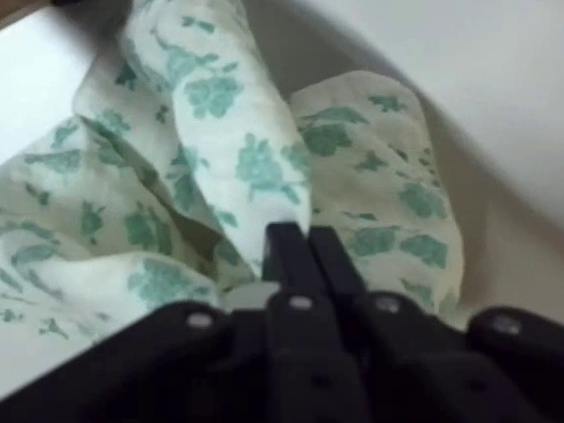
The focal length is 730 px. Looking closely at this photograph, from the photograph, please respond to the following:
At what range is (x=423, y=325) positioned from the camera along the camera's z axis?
0.128m

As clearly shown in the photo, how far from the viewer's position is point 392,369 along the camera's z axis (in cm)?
11.4

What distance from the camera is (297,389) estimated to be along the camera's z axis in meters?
0.099

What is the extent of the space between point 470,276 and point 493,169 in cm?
4.3

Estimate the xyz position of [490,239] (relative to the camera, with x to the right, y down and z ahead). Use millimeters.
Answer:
(77, 10, 288)

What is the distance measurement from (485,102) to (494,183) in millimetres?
31

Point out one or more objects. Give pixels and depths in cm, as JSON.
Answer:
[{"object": "cloth", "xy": [220, 100], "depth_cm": 18.0}]

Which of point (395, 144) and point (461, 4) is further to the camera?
point (461, 4)

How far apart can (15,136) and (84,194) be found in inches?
3.88

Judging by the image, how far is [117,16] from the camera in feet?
0.863

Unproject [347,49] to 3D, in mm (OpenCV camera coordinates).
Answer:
(23, -59, 267)

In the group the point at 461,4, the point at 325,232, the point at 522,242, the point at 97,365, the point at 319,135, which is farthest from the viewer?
the point at 522,242

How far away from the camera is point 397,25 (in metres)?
0.264

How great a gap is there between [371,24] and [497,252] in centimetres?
9.9

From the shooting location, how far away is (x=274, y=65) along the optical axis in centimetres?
26.9

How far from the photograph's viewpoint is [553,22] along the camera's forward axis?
26.4cm

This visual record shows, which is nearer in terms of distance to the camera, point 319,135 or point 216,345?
point 216,345

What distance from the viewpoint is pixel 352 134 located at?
224mm
